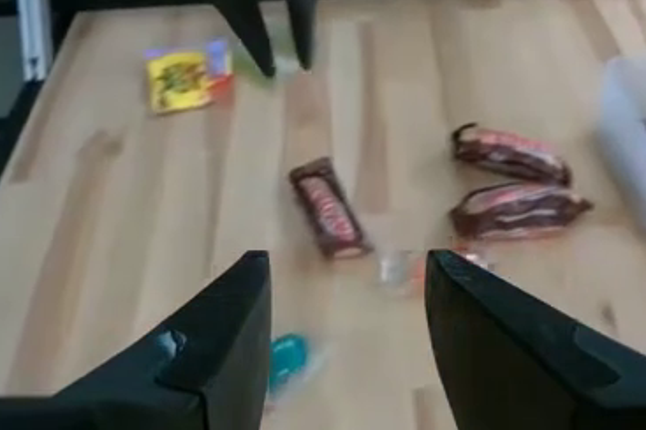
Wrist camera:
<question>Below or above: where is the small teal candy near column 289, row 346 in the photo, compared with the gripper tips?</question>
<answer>below</answer>
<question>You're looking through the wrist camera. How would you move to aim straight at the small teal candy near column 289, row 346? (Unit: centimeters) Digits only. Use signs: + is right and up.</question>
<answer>[-2.4, -16.1]</answer>
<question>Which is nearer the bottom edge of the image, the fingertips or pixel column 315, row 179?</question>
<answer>the fingertips</answer>
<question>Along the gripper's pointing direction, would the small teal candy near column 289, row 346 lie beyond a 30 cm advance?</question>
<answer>no</answer>
